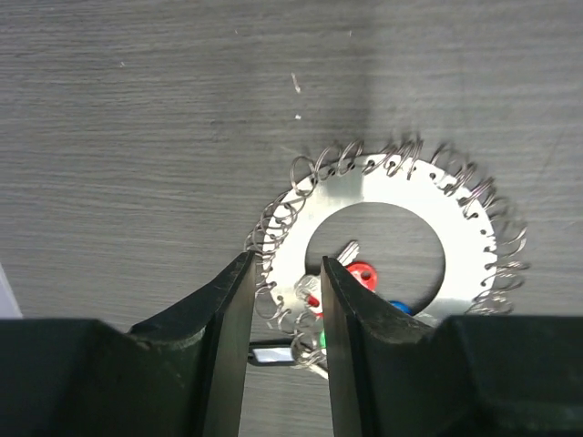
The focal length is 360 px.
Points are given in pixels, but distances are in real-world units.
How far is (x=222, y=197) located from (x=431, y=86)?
0.135 metres

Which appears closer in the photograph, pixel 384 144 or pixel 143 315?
pixel 384 144

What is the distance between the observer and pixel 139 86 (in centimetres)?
20.7

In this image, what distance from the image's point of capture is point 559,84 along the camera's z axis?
0.558ft

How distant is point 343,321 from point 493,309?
189 mm

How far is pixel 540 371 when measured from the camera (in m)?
0.031

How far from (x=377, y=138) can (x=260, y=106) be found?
6.8cm

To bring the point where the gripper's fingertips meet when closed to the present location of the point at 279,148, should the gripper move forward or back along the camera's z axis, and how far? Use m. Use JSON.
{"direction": "forward", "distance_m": 0.058}

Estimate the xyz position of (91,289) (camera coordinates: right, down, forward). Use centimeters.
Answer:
(-15.8, 5.5, 28.0)

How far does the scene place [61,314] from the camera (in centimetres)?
29.8

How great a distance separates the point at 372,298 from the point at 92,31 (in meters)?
0.211

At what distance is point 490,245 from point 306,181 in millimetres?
114

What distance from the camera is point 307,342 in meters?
0.263

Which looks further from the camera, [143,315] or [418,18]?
[143,315]

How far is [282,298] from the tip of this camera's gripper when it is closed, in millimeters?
103

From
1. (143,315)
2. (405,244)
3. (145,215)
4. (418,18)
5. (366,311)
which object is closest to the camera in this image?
(366,311)

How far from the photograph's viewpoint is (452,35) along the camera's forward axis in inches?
6.68

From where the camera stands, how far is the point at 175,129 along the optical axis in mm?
214

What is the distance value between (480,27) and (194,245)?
0.673 feet

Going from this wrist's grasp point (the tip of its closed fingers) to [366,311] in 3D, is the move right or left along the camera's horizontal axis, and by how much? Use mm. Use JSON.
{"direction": "right", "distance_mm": 20}

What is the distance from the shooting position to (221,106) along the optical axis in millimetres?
203

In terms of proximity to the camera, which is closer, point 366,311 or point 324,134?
point 366,311

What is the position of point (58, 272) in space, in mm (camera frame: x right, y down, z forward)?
(-184, 41, 279)

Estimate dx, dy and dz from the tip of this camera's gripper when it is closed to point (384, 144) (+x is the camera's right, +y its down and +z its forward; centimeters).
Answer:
(5.3, -5.9, 4.6)

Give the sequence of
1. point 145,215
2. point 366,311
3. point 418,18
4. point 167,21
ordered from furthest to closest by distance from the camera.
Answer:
point 145,215
point 167,21
point 418,18
point 366,311

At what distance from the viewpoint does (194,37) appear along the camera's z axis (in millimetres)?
191

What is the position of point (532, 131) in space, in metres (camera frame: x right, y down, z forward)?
(0.123, -0.045, 0.180)
